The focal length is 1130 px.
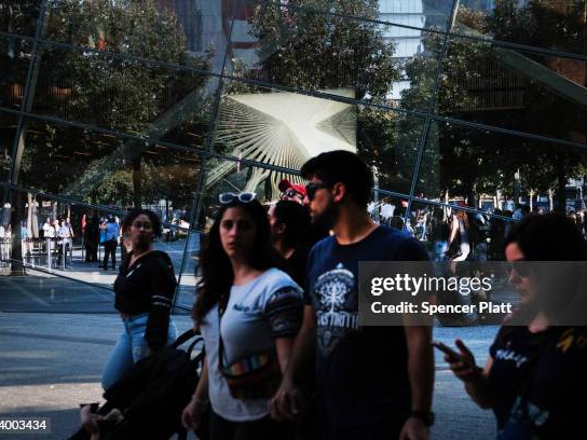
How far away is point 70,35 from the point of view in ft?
47.6

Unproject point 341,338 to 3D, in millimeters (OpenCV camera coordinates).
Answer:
(170, 417, 3982)

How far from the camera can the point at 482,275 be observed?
12.9 meters

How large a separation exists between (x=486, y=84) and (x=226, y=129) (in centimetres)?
323

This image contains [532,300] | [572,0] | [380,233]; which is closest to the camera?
[532,300]

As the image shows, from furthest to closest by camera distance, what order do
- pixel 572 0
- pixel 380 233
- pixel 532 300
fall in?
1. pixel 572 0
2. pixel 380 233
3. pixel 532 300

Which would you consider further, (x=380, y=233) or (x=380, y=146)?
(x=380, y=146)

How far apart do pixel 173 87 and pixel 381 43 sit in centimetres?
269

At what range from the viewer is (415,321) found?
393 cm

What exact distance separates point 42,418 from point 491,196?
6.43 meters

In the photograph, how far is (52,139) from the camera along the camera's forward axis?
47.9 ft

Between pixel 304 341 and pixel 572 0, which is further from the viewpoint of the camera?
pixel 572 0

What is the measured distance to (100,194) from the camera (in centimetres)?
1441

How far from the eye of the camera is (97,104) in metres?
14.4

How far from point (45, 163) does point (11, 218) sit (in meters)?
0.85

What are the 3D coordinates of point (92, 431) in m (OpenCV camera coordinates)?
(-0.92, 0.97, 5.16)

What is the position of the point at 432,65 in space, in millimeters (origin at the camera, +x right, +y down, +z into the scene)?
(1597, -1783, 12977)

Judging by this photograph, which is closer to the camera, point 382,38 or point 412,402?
point 412,402

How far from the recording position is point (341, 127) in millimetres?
13271

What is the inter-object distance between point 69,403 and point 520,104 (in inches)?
251

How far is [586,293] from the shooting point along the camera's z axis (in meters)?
3.21

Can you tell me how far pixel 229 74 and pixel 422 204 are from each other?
290 cm

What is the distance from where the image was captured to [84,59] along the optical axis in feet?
47.3
